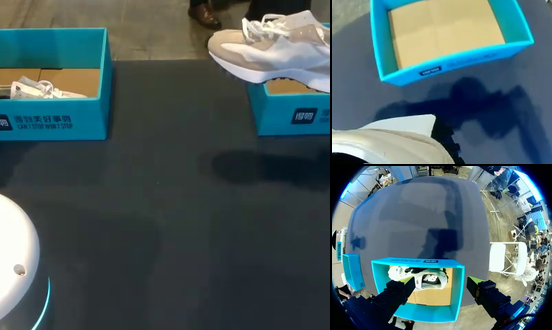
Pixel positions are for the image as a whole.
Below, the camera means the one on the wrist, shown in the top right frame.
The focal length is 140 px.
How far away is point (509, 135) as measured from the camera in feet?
1.34

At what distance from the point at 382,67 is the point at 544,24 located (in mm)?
601

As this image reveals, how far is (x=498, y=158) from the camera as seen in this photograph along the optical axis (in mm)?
400

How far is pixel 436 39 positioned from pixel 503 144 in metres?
0.40

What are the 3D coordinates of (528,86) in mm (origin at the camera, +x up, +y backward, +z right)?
(-3, -426, 290)

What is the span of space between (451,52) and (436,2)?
8.07 inches

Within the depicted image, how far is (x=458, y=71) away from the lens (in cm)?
43.6

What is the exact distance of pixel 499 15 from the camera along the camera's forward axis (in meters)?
0.42

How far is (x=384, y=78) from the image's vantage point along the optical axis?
0.30 meters

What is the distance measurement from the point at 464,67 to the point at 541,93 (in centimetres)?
28.9

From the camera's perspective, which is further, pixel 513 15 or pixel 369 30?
pixel 369 30

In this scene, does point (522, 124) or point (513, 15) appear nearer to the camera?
point (513, 15)

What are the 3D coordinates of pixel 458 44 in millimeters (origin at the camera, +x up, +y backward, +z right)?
(120, -441, 49)

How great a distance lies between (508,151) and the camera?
40.2 cm

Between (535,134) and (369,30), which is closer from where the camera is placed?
(535,134)

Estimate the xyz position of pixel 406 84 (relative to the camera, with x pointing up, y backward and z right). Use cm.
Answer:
(-0.3, -43.3, -10.7)

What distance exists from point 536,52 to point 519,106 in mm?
220

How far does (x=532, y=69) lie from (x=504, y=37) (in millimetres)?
148

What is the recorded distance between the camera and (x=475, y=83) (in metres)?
0.43

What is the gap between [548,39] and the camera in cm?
44.7

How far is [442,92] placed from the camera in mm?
430
